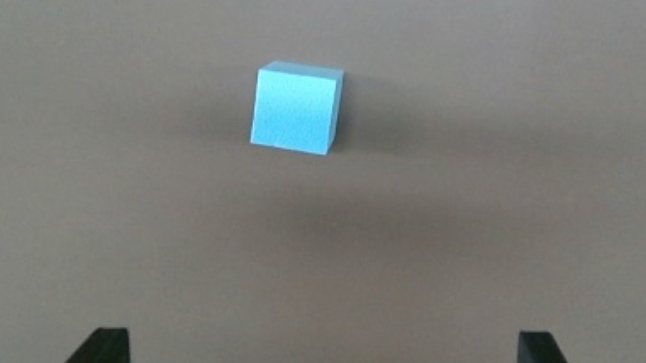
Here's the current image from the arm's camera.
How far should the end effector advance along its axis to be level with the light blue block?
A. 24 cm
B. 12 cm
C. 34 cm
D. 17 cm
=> C
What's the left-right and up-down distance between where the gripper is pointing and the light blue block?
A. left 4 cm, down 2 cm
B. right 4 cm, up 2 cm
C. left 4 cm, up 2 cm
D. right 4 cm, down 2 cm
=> C
